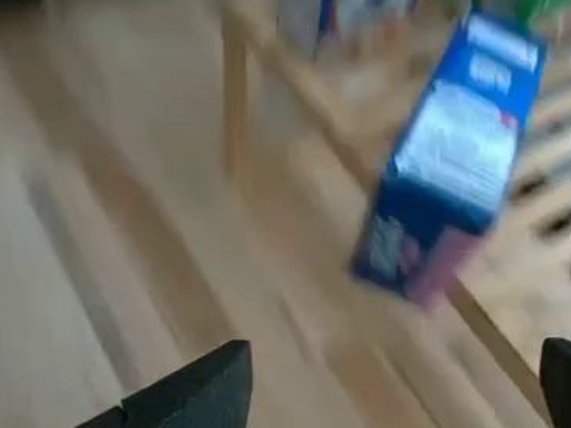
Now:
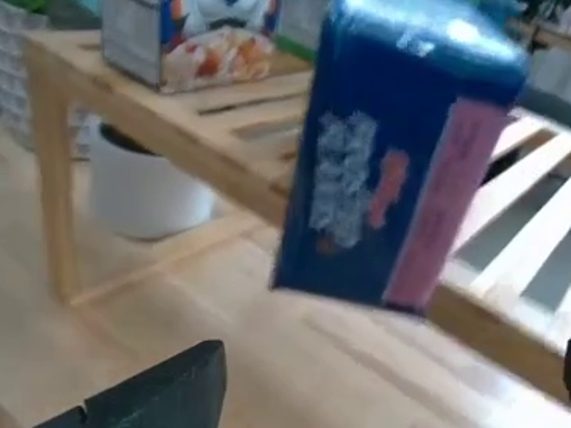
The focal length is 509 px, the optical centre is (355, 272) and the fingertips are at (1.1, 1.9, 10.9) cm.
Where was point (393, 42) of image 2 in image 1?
[416, 192]
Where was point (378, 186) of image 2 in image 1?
[404, 253]
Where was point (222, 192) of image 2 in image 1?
[342, 166]
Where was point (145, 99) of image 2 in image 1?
[302, 72]
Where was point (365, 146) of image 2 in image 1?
[397, 233]
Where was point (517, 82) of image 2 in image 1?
[483, 225]
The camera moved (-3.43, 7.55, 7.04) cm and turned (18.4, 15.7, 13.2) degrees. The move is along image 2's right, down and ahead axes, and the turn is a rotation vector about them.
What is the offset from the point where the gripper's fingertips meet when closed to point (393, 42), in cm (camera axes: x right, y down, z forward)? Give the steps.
In image 1: (416, 192)
Lens distortion: small
Without the rotation = (416, 192) rotated by (-18.4, -15.7, -13.2) degrees = (275, 361)
Parallax in y = 361 − 42 = 319 px
Pixels from centre = 361 − 272 = 89 px
Depth = (focal length × move down − pixels from centre × move ahead) / parallax = (509 × 7.55 − 89 × 7.04) / 319 = (3842.95 − 626.56) / 319 = 3216.39 / 319 = 10.1 cm
Right of the camera = (x − centre x) × depth / focal length = (393 − 355) × 10.1 / 509 = 0.8 cm
Down from the camera = (y − centre y) × depth / focal length = (42 − 272) × 10.1 / 509 = -4.6 cm
Offset = (right, down, depth) − fingertips = (0.8, -4.6, 10.1) − (1.1, 1.9, 10.9) = (-0.3, -6.5, -0.8) cm
Would closing now pinch that exact spot? no
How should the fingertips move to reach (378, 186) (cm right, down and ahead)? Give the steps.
In image 1: (404, 253)
Lens distortion: small
Without the rotation = (404, 253) rotated by (-18.4, -15.7, -13.2) degrees = (276, 426)
Parallax in y = 426 − 186 = 240 px
Pixels from centre = 426 − 272 = 154 px
Depth = (focal length × move down − pixels from centre × move ahead) / parallax = (509 × 7.55 − 154 × 7.04) / 240 = (3842.95 − 1084.16) / 240 = 2758.79 / 240 = 11.5 cm
Right of the camera = (x − centre x) × depth / focal length = (378 − 355) × 11.5 / 509 = 0.5 cm
Down from the camera = (y − centre y) × depth / focal length = (186 − 272) × 11.5 / 509 = -1.9 cm
Offset = (right, down, depth) − fingertips = (0.5, -1.9, 11.5) − (1.1, 1.9, 10.9) = (-0.6, -3.8, 0.6) cm
Would closing now pinch that exact spot? no
